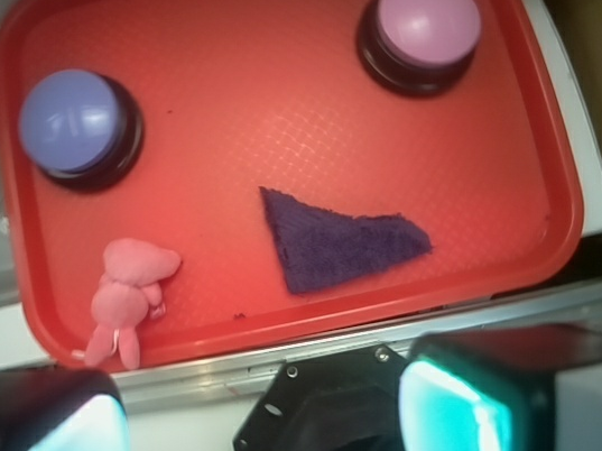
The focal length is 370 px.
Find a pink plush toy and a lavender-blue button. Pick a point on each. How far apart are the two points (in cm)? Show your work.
Pink plush toy: pixel (124, 297), depth ≈ 23.9 cm
Lavender-blue button: pixel (74, 121), depth ≈ 23.9 cm
Gap in the image plane ≈ 12.2 cm
Depth gap = 23.9 - 23.9 = 0.0 cm
Straight-line distance = sqrt(gap in the image plane^2 + depth gap^2) = sqrt(12.2^2 + 0.0^2) = 12.2 cm
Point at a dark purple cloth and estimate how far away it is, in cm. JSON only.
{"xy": [341, 242], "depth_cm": 24.9}
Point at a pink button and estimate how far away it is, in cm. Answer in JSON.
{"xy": [428, 19], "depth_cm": 22.8}
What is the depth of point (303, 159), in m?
0.267
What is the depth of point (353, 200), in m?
0.264
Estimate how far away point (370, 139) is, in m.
0.266
